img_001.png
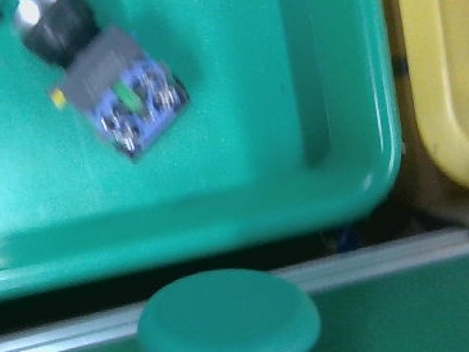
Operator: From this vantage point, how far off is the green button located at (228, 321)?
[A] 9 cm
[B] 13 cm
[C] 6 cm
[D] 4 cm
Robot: B
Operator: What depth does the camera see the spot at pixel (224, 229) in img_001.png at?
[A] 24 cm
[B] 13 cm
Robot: A
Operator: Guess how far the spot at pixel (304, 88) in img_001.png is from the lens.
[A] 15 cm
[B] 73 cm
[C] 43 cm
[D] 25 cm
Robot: D
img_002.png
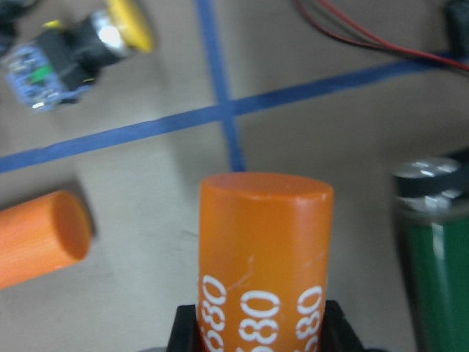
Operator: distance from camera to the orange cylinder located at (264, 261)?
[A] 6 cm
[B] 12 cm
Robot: B
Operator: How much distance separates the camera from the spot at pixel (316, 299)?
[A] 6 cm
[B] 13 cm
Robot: B
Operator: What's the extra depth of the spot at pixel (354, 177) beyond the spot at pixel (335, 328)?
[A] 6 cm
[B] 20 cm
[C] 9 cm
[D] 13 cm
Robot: D
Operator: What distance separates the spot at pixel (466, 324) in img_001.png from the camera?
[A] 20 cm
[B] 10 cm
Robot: A
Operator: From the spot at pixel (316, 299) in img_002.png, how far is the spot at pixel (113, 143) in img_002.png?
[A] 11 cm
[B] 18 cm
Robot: B
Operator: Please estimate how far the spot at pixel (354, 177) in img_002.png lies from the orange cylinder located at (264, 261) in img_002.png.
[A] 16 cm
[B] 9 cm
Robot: A
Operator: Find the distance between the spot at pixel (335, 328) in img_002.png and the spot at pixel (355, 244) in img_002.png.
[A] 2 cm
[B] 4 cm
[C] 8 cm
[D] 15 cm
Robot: D
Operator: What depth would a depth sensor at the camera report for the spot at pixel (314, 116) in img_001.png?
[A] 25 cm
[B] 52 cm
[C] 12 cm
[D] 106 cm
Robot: A
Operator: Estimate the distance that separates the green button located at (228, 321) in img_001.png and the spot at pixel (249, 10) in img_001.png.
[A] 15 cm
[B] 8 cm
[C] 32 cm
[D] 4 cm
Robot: A
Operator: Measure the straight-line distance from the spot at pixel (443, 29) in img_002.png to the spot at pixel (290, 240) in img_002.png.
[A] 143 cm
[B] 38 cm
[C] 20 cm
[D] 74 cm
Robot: C
